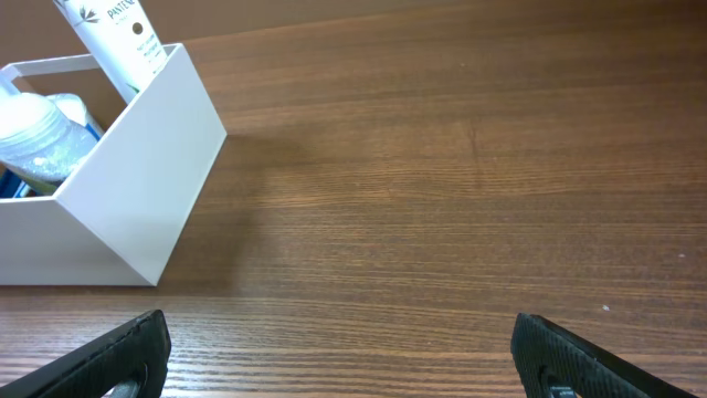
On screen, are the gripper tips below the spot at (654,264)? Yes.
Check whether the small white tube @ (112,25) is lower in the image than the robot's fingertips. No.
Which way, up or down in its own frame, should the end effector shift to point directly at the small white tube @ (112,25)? Shift up.
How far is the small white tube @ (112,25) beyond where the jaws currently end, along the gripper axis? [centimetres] About 21 cm, forward only.
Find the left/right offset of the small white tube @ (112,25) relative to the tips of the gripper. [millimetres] Close to 173 mm to the left.
